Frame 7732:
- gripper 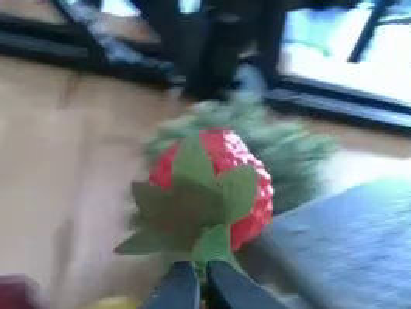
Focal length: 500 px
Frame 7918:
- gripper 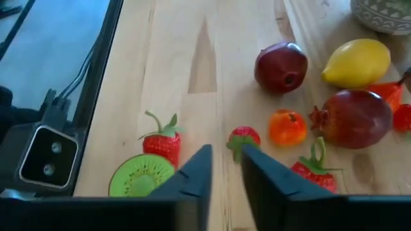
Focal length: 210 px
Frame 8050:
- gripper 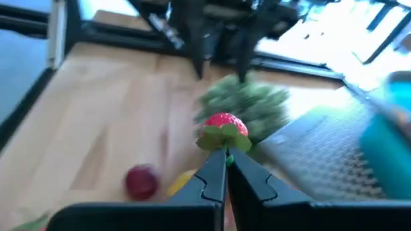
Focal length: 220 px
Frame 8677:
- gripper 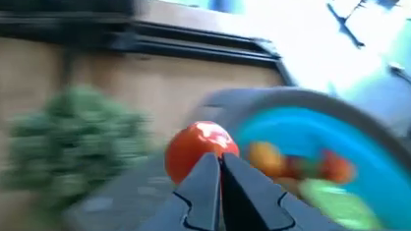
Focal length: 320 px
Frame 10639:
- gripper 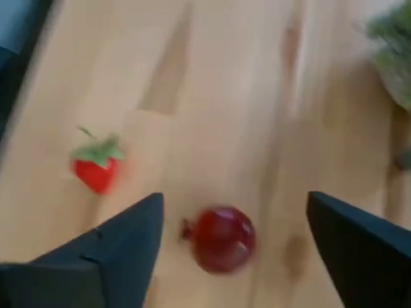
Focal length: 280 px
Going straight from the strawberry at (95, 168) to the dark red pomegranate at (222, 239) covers 10.2 cm.
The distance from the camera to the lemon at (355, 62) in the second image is 17.1 cm.
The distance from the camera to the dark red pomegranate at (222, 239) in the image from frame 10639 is 17.6 cm.
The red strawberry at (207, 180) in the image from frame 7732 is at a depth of 13.4 cm.
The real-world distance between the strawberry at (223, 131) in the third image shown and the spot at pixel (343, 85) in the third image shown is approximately 66.3 cm.
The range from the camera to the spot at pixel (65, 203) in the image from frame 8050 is 27.1 cm.
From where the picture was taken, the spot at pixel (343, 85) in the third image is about 63.3 cm away.
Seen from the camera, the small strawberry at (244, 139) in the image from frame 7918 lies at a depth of 16.7 cm.
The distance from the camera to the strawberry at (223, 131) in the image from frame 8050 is 11.1 cm.
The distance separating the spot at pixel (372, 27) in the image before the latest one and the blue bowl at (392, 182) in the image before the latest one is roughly 349.4 cm.
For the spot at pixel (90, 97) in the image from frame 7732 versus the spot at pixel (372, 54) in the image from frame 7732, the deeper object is the spot at pixel (372, 54) in the image from frame 7732.
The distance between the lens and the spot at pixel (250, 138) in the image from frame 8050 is 25.1 cm.
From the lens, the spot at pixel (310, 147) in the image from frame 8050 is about 23.5 cm away.
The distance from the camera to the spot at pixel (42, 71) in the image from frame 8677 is 46.1 cm.
